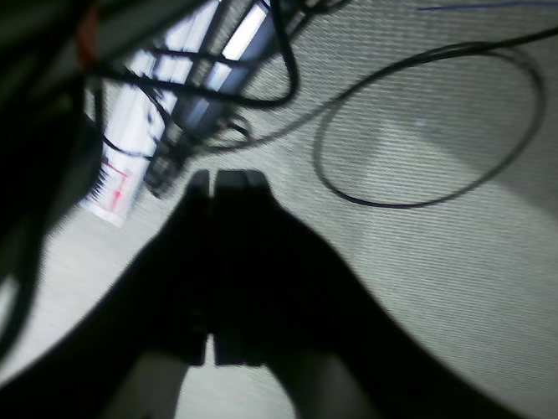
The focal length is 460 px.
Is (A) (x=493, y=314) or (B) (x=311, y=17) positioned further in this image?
(A) (x=493, y=314)

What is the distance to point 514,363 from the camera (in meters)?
0.801

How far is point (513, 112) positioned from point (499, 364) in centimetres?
46.3

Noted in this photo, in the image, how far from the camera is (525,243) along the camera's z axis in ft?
2.143

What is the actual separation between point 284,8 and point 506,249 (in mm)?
440

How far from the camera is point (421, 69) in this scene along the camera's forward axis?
0.528m

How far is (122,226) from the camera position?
0.705 m

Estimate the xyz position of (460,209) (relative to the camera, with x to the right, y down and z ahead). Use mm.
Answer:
(236, 0, 631)

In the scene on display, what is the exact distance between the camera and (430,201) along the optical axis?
62.8cm

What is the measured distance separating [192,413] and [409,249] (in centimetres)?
64.4

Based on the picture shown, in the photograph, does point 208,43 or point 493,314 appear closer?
point 208,43

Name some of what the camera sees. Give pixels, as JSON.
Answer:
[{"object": "looped cable", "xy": [426, 126]}]

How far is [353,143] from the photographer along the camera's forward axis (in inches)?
23.20

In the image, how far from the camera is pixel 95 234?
0.722m

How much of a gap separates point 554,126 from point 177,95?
43.6 cm

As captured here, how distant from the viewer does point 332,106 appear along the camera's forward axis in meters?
0.562

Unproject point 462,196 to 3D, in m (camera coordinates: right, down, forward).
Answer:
(0.234, -0.017, 0.620)
